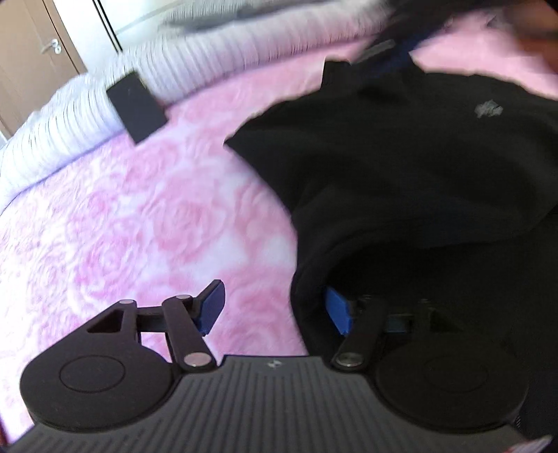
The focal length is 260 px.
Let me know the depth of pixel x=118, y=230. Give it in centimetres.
About 27.1 centimetres
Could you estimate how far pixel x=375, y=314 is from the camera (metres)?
About 0.086 metres
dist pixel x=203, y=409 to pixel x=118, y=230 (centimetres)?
About 28.9 centimetres
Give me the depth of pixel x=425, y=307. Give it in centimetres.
About 8.6 centimetres
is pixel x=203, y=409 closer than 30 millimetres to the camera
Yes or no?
No
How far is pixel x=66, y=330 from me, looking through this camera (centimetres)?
About 20.4 centimetres
